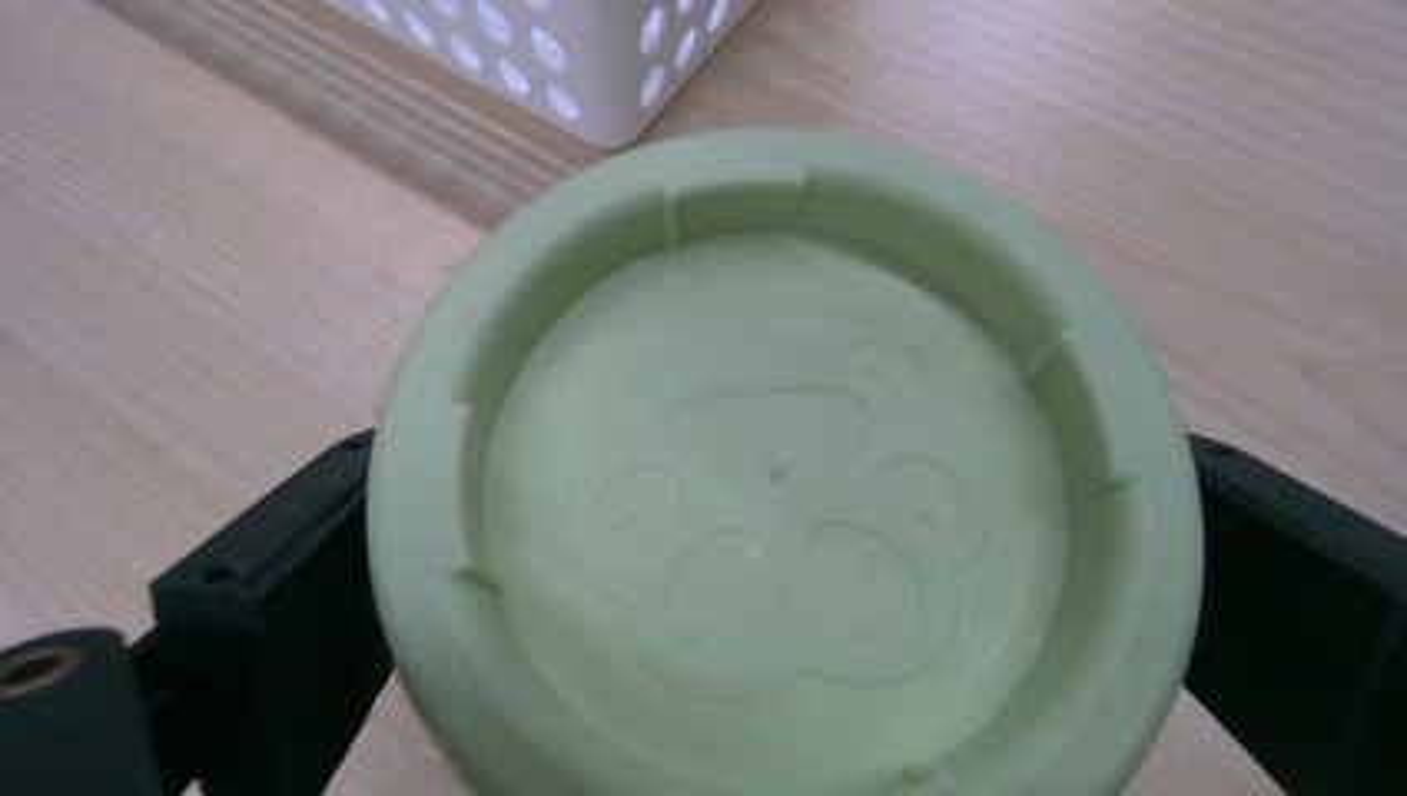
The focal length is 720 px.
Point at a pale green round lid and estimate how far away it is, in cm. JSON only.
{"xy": [784, 522], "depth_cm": 7.1}
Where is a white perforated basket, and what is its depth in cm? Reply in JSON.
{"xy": [589, 61], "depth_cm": 14.4}
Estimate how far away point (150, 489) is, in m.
0.142
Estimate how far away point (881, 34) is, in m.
0.191
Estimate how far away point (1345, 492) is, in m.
0.146
